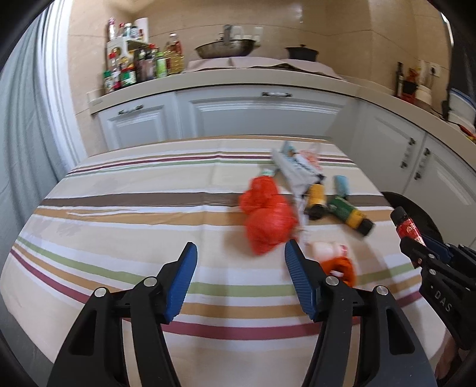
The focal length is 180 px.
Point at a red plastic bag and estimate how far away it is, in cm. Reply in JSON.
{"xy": [270, 223], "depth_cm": 16.5}
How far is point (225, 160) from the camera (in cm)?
34.3
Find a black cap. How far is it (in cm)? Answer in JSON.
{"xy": [366, 225], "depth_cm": 18.5}
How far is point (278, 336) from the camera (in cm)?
11.6
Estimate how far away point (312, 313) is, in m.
0.064
